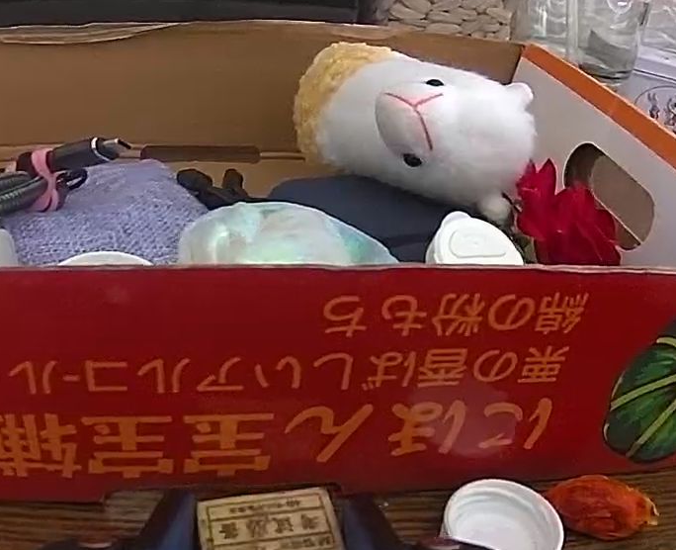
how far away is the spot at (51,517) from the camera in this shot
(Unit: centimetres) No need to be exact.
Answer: The depth of the spot at (51,517) is 16 cm.
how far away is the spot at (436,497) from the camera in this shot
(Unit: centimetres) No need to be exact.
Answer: The depth of the spot at (436,497) is 19 cm.
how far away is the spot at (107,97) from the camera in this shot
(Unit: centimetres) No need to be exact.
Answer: The depth of the spot at (107,97) is 33 cm.
